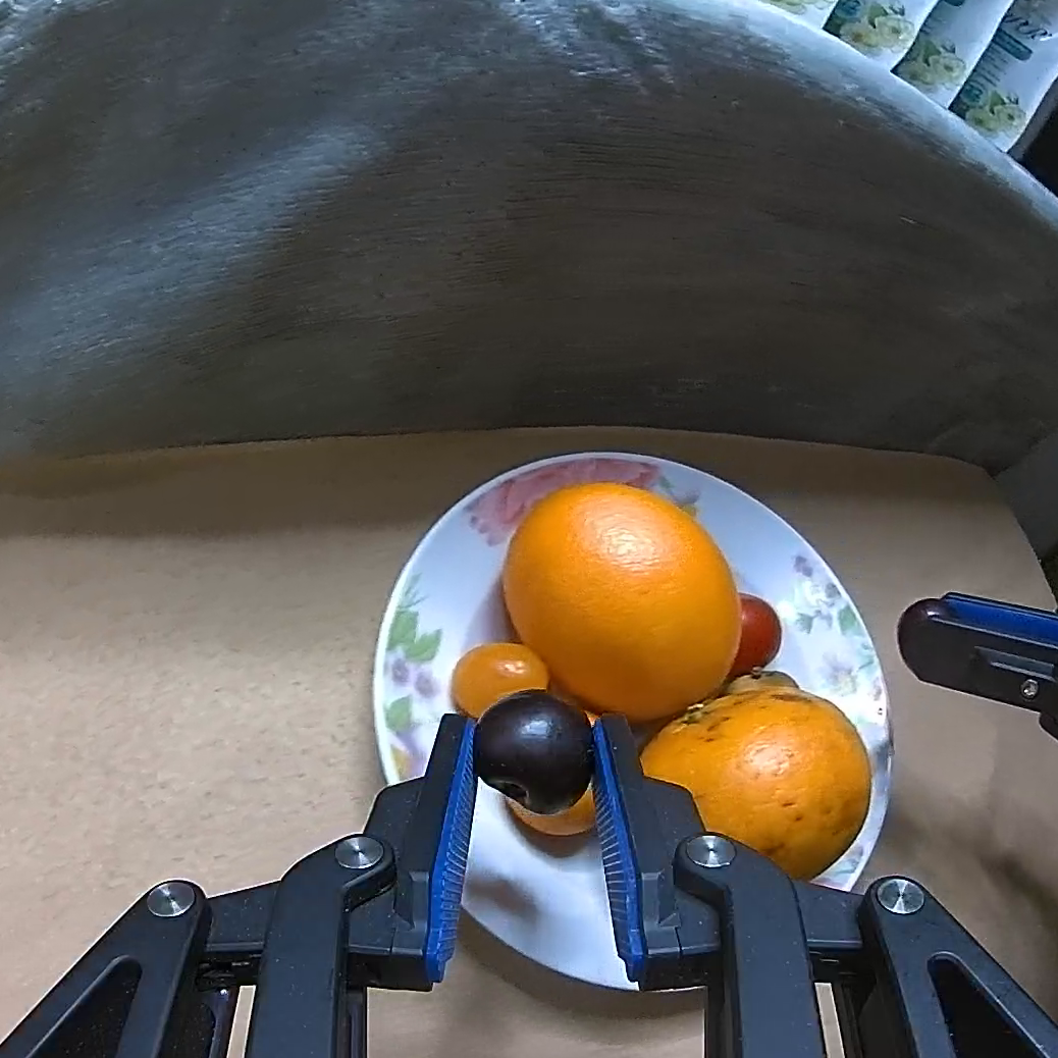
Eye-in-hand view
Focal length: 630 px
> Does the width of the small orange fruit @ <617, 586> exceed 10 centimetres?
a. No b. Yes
a
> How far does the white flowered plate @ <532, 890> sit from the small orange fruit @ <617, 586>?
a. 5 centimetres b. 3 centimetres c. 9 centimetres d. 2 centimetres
c
